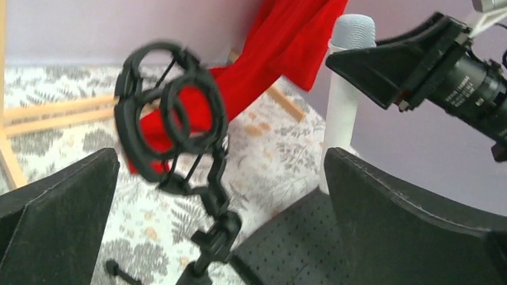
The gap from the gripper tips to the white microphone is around 27.6 cm.
